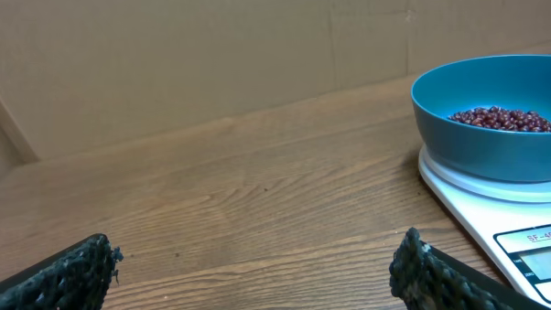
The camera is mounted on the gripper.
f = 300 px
the bowl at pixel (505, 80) L/R of the fingertips: Right.
the scale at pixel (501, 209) L/R of the fingertips: Right.
forward reach from the gripper tips to the scale: 0.135 m.
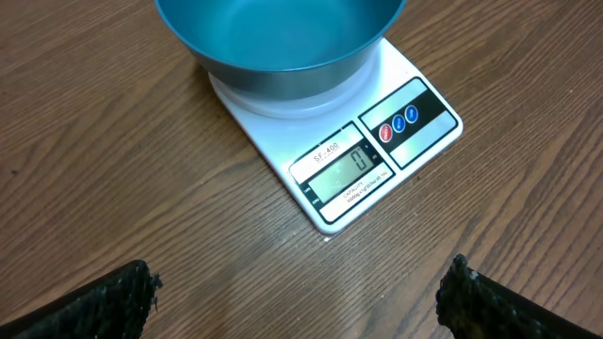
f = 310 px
the white scale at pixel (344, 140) L/R of the fingertips: Right.
forward reach from the gripper tips to the white scale: 0.158 m.
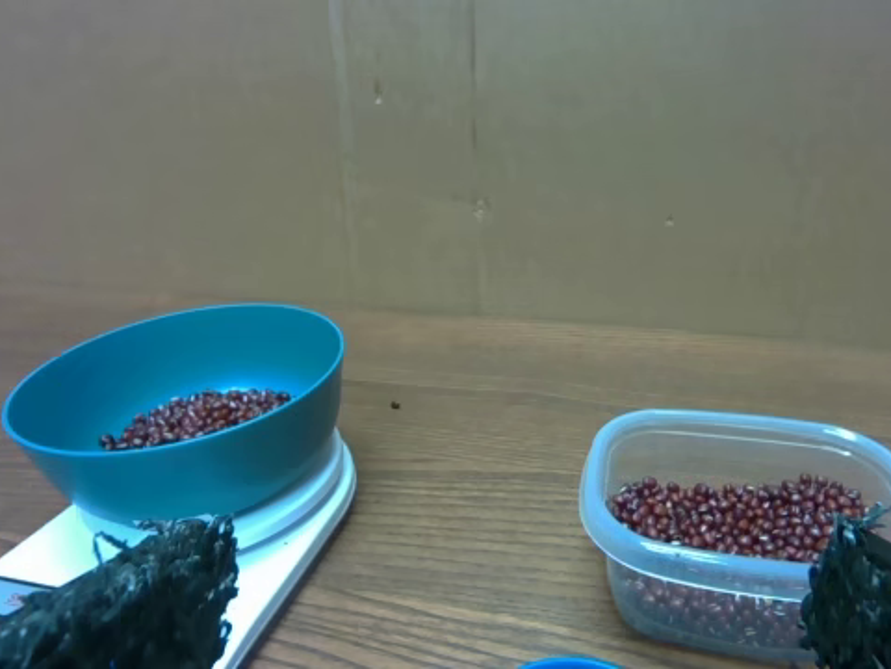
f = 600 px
the bowl at pixel (225, 346) L/R of the fingertips: Left.
forward reach from the gripper tips to the bowl at pixel (225, 346): 0.295 m.
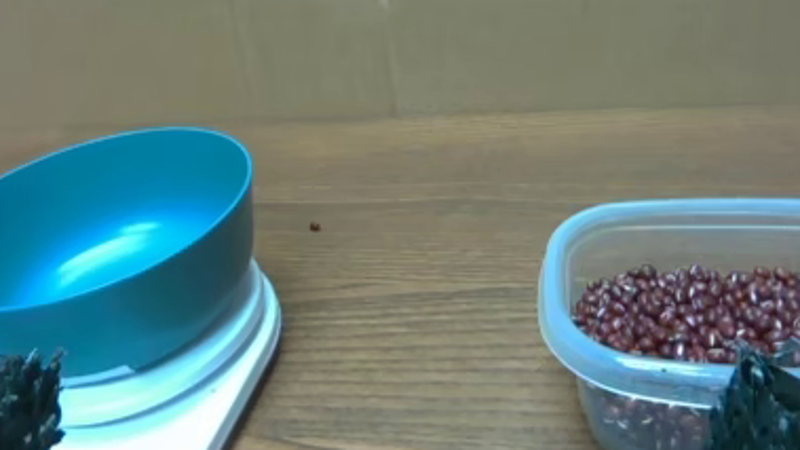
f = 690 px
the blue bowl at pixel (83, 260) L/R of the fingertips: Left.
forward reach from the gripper tips to the blue bowl at pixel (83, 260): 0.264 m.
